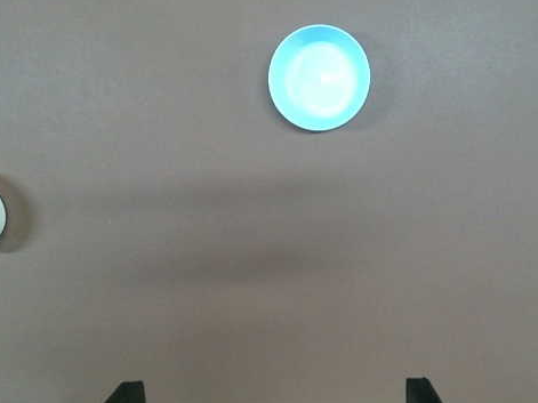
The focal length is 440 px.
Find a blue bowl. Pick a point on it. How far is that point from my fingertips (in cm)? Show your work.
Where the fingertips would meet: at (276, 386), depth ≈ 16.4 cm
Blue bowl: at (319, 78), depth ≈ 55.5 cm
Forward = object depth - fingertip depth = 55.5 - 16.4 = 39.1 cm
Right of the fingertips ≈ 2.8 cm
Down from the fingertips ≈ -24.5 cm
Total distance = √(forward² + right² + down²) = √(39.1² + 2.8² + (-24.5)²) = 46.2 cm
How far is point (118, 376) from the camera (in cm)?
69.0
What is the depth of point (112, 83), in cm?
58.2
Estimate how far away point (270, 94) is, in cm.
56.8
